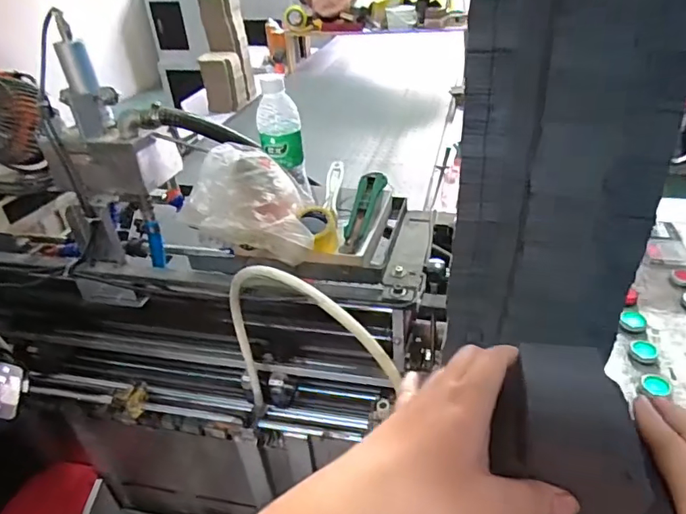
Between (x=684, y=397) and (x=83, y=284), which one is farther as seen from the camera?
(x=83, y=284)

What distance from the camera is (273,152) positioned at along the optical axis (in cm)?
70.8

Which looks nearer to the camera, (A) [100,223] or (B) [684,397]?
(B) [684,397]

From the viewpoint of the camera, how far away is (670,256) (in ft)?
2.181

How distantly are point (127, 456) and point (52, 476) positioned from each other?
0.691ft

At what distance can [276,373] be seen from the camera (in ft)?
2.634

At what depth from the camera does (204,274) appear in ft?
2.473

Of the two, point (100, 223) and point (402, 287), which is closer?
point (402, 287)

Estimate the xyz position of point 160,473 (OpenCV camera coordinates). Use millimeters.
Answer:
(-375, 449, 1080)

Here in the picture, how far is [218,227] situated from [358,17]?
166.8cm

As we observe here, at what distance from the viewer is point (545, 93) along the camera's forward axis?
322mm

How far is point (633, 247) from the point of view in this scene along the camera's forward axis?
1.272ft

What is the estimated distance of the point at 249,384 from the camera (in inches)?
30.64

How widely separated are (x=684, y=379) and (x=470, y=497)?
1.267 feet

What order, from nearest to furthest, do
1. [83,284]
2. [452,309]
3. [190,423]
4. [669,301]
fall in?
[452,309], [669,301], [83,284], [190,423]

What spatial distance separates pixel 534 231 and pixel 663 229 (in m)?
0.479

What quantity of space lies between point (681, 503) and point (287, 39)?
2.145m

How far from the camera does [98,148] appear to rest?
724 millimetres

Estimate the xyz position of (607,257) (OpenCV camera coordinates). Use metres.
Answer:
(0.198, 0.001, 0.369)

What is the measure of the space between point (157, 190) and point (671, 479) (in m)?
0.677

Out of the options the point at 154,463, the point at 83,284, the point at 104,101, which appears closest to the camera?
the point at 104,101

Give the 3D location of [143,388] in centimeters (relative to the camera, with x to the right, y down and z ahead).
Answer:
(-32.2, 21.4, 84.8)

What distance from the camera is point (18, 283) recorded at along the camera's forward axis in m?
0.873
